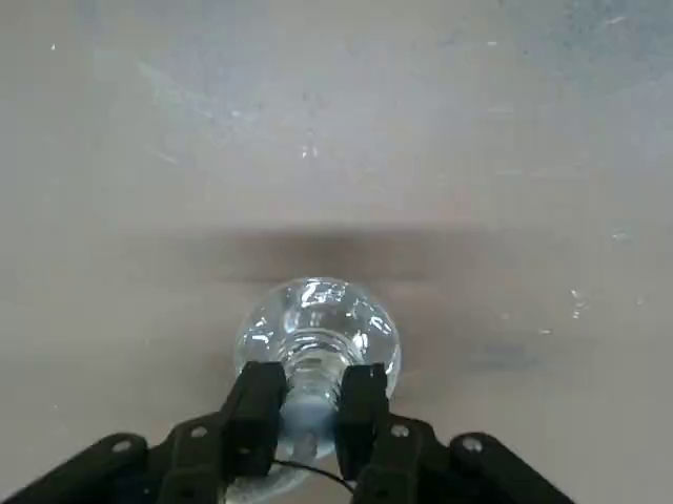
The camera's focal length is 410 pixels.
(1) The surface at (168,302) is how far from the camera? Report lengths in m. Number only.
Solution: 0.229
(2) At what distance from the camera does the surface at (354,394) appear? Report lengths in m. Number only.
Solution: 0.122
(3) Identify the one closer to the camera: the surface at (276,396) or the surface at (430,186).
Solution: surface at (276,396)
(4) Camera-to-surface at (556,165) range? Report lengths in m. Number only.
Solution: 0.224
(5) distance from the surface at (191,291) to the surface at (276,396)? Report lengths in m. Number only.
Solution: 0.128
